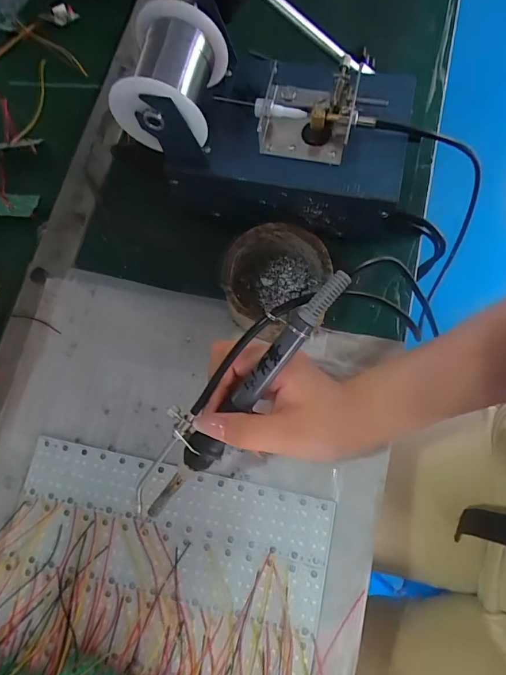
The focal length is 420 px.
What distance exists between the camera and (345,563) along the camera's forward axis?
306 mm

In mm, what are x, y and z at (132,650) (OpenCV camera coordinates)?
(-84, 220, 299)

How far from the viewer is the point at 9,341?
371 mm

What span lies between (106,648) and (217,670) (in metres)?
0.080

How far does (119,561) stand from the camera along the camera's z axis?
0.319 meters

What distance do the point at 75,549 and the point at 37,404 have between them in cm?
11.8

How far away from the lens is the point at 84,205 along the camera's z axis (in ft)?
1.300

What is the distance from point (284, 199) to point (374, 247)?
0.328 ft

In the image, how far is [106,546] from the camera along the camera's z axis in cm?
32.1

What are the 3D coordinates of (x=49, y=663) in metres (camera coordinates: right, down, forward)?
(-0.144, 0.231, 0.303)

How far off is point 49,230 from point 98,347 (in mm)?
123

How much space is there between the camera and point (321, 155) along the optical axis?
31.0 centimetres

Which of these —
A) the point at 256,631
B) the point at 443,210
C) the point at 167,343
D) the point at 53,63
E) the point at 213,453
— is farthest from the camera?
the point at 443,210

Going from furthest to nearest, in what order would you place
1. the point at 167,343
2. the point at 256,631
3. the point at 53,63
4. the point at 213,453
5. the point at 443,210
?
the point at 443,210, the point at 53,63, the point at 167,343, the point at 256,631, the point at 213,453

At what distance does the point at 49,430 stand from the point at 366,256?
0.308 metres

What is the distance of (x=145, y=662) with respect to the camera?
0.981 ft

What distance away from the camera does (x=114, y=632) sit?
0.306 metres

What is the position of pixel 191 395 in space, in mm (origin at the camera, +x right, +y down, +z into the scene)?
(-49, 47, 342)

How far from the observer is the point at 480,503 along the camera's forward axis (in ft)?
1.401

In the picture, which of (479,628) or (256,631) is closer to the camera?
(256,631)

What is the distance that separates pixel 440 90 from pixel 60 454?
481mm

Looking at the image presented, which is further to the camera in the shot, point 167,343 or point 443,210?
point 443,210

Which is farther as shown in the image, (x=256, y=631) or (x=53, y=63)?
(x=53, y=63)
